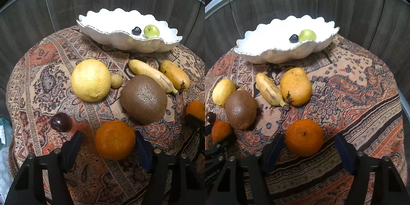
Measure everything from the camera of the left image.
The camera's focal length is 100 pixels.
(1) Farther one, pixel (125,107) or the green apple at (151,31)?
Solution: the green apple at (151,31)
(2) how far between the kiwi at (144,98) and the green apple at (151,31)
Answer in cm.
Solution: around 23.0 cm
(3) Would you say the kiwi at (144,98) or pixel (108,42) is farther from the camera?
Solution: pixel (108,42)
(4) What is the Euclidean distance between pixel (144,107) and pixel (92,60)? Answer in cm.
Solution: around 8.6 cm
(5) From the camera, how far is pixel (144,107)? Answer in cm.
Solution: around 9.7 cm
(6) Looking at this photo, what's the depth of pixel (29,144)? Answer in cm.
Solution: around 11.4 cm
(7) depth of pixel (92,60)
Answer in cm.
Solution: around 11.8 cm
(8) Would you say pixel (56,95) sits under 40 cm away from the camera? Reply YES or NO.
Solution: YES
